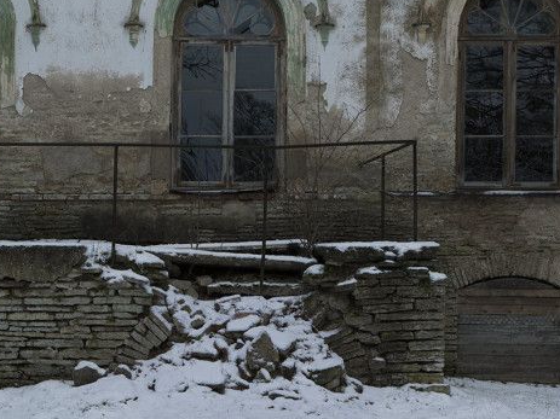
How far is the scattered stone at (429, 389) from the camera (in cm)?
713.3
